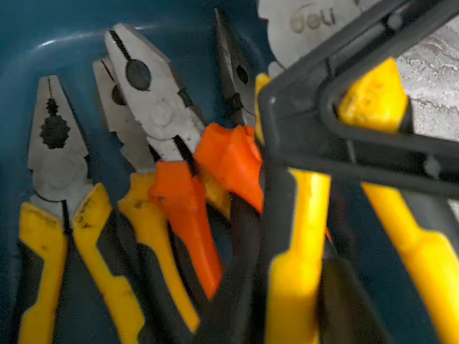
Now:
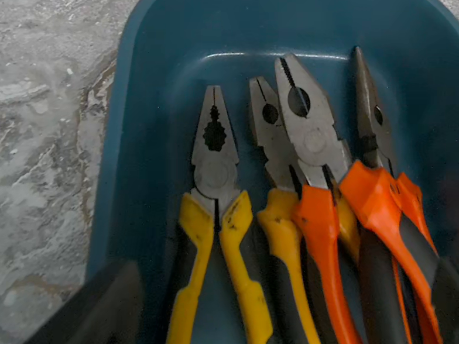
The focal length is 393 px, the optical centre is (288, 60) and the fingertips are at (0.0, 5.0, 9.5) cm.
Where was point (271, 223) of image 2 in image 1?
[131, 210]
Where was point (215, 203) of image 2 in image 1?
[63, 205]
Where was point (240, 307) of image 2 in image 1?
[105, 304]
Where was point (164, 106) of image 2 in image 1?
out of view
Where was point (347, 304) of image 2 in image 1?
[222, 271]
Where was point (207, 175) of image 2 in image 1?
[50, 176]
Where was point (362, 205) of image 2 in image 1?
[217, 168]
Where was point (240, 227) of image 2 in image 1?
[95, 223]
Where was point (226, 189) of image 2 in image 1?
[75, 187]
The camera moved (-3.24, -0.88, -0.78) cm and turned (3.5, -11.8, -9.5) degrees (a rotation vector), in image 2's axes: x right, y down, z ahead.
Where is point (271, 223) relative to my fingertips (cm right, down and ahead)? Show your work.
In image 1: (131, 210)
Lens distortion: small
With the camera's turn undone = (131, 210) rotated by (-3.5, 11.8, 9.5) degrees = (193, 207)
Disparity in x = 193 - 271 = -78 px
Pixels from centre = 193 - 288 = -95 px
Depth = (focal length · move right - pixels from centre · move ahead) / disparity = (393 · (-3.24) - (-95) · (-0.78)) / (-78) = (-1273.32 - 74.1) / (-78) = -1347.42 / (-78) = 17.3 cm
Right of the camera ≈ -0.7 cm
Down from the camera ≈ 6.7 cm
Offset = (right, down, depth) - fingertips = (-0.7, 6.7, 17.3) - (0.0, 5.0, 9.5) = (-0.7, 1.7, 7.8) cm
Between the fingers? no
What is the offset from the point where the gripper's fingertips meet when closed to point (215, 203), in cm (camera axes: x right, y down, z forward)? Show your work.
In image 1: (63, 205)
Lens distortion: small
With the camera's turn undone = (63, 205) rotated by (-3.5, 11.8, 9.5) degrees = (136, 187)
Disparity in x = 136 - 215 = -79 px
Pixels from centre = 136 - 288 = -152 px
Depth = (focal length · move right - pixels from centre · move ahead) / disparity = (393 · (-3.24) - (-152) · (-0.78)) / (-79) = (-1273.32 - 118.56) / (-79) = -1391.88 / (-79) = 17.6 cm
Right of the camera ≈ -3.2 cm
Down from the camera ≈ 6.0 cm
Offset = (right, down, depth) - fingertips = (-3.2, 6.0, 17.6) - (0.0, 5.0, 9.5) = (-3.2, 1.0, 8.1) cm
Between the fingers? no
